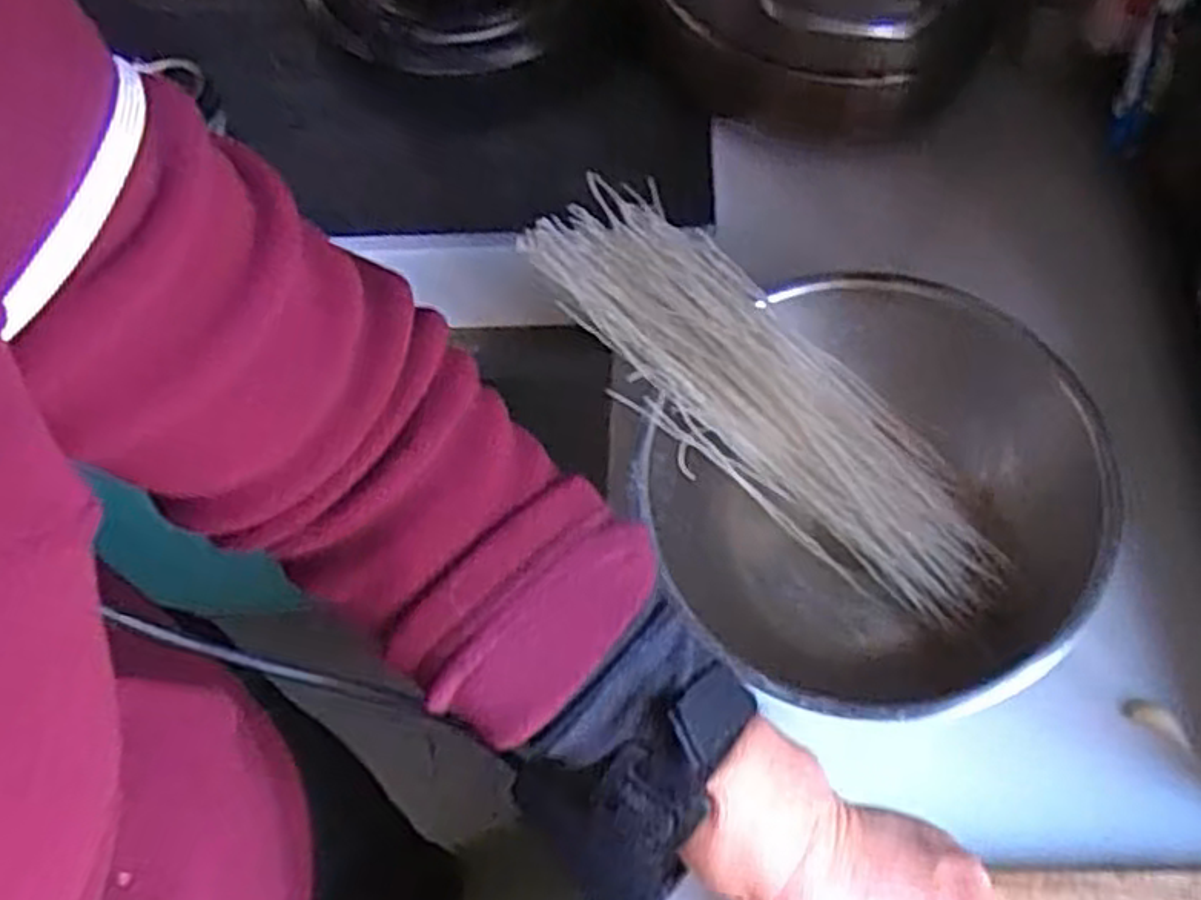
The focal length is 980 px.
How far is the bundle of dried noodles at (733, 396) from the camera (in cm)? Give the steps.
Edge pixels: (544, 217), (973, 612)
Physical size ≈ 28.6 cm
Size in the image = √((973 − 544)² + (612 − 217)²) = 583 px
Distance from the camera = focal length × physical size ÷ size in the image = 980 × 28.6 ÷ 583 = 48.1 cm
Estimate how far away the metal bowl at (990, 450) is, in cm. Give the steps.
Edge pixels: (623, 495), (1120, 495)
Physical size ≈ 24.7 cm
Size in the image = 1120 − 623 = 497 px
Distance from the camera = focal length × physical size ÷ size in the image = 980 × 24.7 ÷ 497 = 48.7 cm
